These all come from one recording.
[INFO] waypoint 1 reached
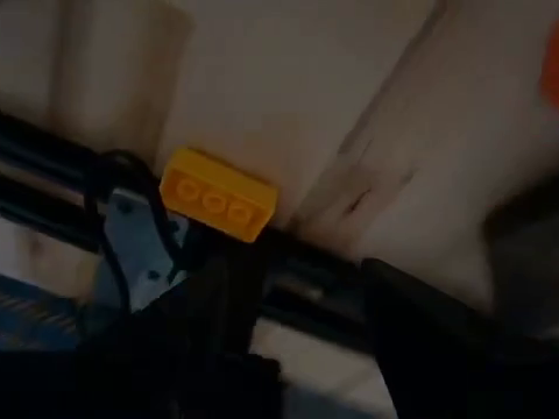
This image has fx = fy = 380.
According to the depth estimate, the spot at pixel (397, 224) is 239 millimetres from the camera.
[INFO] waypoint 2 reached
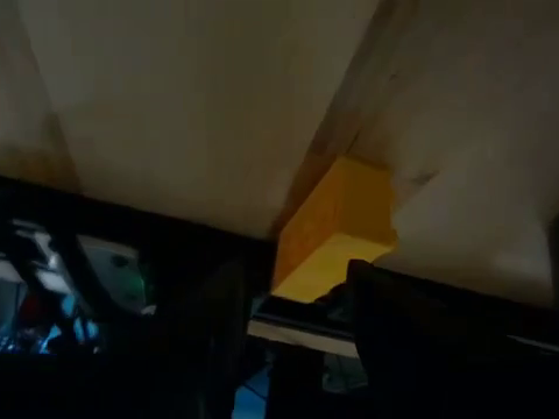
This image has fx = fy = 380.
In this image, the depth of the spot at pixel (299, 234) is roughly 151 millimetres.
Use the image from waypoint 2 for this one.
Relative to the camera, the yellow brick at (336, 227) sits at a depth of 118 millimetres.
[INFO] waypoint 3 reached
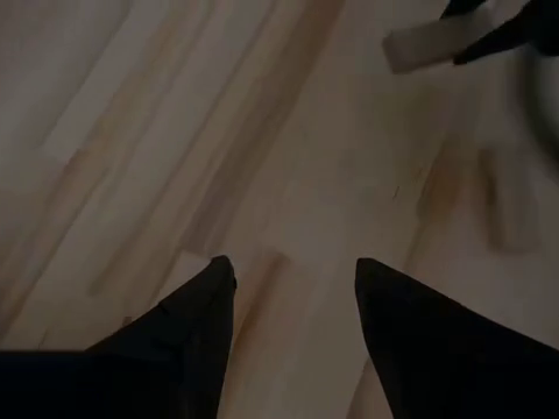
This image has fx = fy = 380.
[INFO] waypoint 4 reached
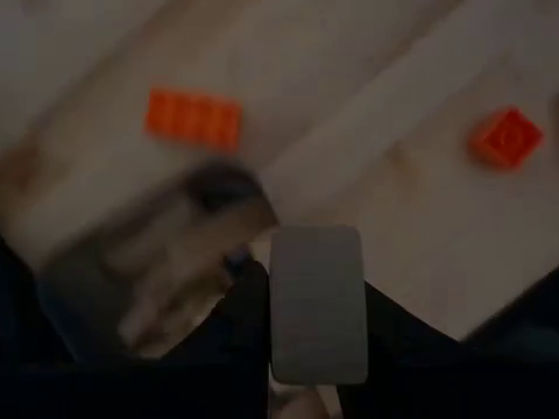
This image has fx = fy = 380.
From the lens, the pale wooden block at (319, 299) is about 73 millimetres away.
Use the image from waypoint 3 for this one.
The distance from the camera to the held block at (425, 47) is 246 millimetres.
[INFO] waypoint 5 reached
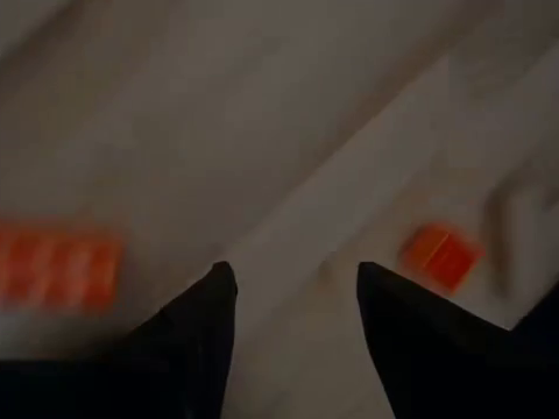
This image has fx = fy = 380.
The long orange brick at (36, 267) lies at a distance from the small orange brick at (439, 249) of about 213 millimetres.
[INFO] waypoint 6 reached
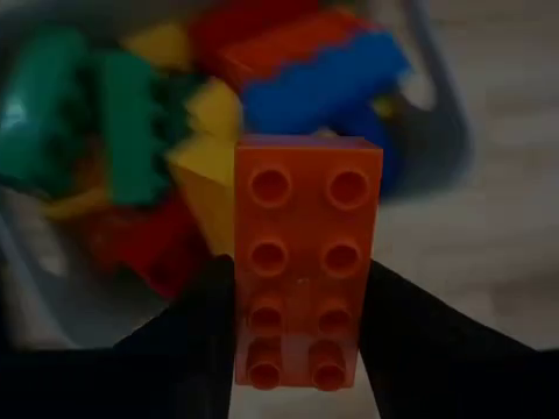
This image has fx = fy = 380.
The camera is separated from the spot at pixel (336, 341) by 93 millimetres.
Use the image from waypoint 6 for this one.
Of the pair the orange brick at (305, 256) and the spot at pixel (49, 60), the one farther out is the spot at pixel (49, 60).
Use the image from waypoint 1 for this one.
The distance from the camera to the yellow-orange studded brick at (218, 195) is 213 millimetres.
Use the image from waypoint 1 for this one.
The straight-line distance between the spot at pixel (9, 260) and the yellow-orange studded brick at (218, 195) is 219 millimetres.
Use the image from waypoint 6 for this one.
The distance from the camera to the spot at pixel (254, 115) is 130 millimetres.
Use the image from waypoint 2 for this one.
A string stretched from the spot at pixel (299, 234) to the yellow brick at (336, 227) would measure 34 millimetres.
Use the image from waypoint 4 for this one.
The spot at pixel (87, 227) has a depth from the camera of 287 millimetres.
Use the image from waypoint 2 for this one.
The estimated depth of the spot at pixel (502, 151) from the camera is 125 millimetres.
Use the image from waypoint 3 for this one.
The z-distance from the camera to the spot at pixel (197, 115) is 264 millimetres.
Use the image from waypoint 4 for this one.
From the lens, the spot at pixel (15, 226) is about 286 millimetres away.
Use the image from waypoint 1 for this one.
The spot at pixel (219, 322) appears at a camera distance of 94 millimetres.
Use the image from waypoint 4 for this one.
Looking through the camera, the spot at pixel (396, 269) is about 290 millimetres away.
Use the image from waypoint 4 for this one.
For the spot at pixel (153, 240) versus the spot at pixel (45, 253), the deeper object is the spot at pixel (45, 253).
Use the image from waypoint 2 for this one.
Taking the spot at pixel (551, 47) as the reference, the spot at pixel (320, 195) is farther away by 46 millimetres.
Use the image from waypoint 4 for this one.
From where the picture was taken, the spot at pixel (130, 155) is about 281 millimetres away.
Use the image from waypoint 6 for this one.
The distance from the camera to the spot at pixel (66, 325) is 145 millimetres.
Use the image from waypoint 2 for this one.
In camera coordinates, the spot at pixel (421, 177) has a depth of 141 millimetres.
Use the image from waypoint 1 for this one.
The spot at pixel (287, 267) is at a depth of 247 millimetres.
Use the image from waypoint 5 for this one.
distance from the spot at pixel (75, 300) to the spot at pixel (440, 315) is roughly 166 millimetres
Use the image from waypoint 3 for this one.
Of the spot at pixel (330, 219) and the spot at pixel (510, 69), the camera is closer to the spot at pixel (330, 219).
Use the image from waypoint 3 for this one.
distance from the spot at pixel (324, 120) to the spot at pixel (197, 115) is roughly 90 millimetres
